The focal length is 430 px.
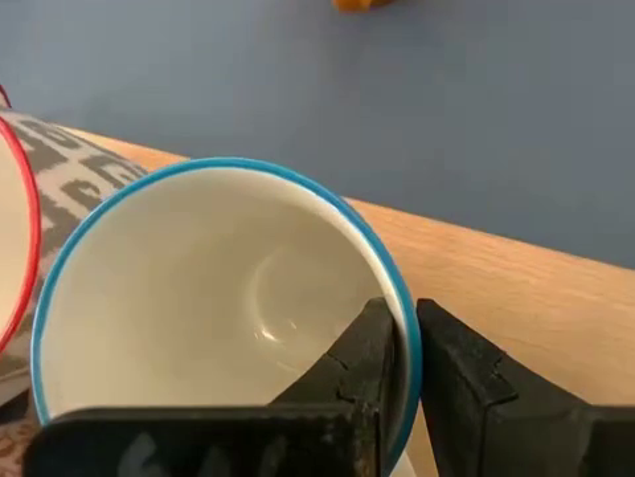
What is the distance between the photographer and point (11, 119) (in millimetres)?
122

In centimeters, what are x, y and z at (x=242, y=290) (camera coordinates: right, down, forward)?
(-2.4, 1.7, 14.4)

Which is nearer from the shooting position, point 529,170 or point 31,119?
point 31,119

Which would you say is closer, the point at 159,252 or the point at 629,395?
the point at 159,252

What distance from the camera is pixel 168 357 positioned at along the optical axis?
127mm

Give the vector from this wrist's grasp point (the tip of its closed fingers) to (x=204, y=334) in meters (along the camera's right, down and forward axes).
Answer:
(-0.056, 0.009, 0.029)

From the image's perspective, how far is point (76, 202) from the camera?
0.402 feet

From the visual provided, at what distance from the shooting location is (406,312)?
0.086 meters

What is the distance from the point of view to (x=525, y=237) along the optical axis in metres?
0.221

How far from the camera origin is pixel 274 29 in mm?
267

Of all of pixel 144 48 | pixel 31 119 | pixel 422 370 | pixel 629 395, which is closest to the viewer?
pixel 422 370

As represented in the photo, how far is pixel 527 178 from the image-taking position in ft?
0.728

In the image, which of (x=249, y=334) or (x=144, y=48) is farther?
(x=144, y=48)

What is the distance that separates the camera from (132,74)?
0.960ft

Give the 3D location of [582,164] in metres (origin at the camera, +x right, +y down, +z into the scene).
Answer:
(0.141, -0.039, 0.214)

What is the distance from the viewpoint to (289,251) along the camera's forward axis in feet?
0.453

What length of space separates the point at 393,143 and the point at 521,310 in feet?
0.386

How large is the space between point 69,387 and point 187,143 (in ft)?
0.651

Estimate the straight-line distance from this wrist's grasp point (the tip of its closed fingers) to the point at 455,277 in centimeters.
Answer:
8.6

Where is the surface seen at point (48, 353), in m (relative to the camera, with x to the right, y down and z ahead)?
(-0.062, 0.027, 0.106)

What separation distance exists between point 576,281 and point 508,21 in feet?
0.493

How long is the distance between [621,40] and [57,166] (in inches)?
10.29

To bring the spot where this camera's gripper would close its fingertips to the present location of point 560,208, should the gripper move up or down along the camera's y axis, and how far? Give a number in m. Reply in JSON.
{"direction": "up", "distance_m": 0.036}

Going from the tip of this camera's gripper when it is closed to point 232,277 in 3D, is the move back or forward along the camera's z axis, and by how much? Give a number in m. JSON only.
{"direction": "forward", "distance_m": 0.032}

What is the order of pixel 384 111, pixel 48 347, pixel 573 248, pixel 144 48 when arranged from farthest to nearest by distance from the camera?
pixel 144 48 > pixel 384 111 > pixel 573 248 > pixel 48 347

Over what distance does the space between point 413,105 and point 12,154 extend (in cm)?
19.0
